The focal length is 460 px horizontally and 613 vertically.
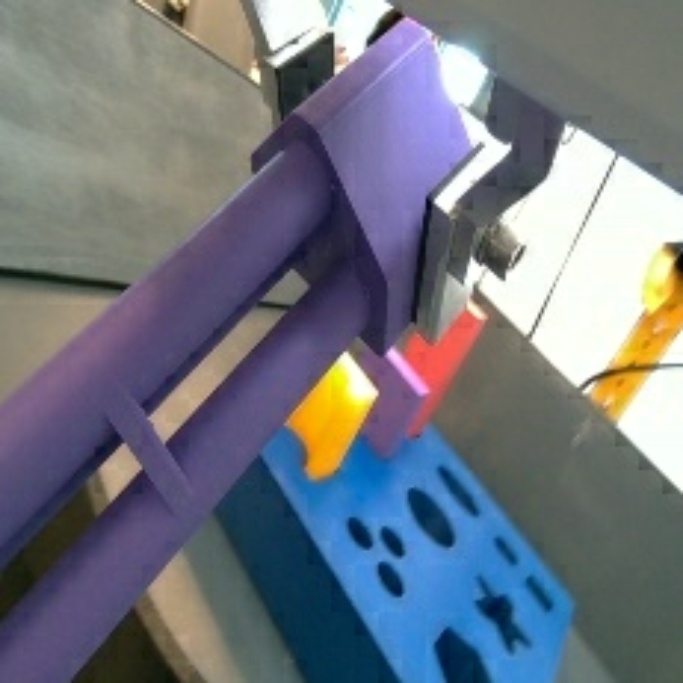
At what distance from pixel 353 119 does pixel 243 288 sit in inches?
2.19

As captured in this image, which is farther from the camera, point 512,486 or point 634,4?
point 512,486

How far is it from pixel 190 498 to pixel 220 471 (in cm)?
1.1

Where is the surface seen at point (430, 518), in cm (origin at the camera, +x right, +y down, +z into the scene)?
(7.0, 10.4, 36.2)

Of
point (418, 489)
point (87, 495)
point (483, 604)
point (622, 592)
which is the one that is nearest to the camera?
point (87, 495)

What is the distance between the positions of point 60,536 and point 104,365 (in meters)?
0.098

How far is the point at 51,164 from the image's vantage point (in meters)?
0.349

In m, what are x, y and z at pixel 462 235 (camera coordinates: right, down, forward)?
(0.041, -0.027, 0.157)

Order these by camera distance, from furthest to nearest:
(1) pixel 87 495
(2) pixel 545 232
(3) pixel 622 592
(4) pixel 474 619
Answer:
(2) pixel 545 232
(3) pixel 622 592
(4) pixel 474 619
(1) pixel 87 495

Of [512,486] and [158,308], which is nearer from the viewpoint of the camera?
[158,308]

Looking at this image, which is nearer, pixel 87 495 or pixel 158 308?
pixel 158 308

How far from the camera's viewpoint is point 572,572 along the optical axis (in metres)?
0.474

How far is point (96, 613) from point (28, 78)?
33.4 centimetres

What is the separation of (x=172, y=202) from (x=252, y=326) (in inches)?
4.79

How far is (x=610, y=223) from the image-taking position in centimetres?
183.8

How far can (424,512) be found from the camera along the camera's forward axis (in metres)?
0.364

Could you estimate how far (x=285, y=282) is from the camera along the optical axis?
0.574 m

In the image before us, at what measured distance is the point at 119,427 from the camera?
0.418ft

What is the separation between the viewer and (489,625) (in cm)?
29.4

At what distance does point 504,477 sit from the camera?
1.681 ft

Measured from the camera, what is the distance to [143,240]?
16.08 inches

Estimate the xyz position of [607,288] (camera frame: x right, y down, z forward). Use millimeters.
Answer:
(1070, -161, 1829)

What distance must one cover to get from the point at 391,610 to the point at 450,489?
17.9cm
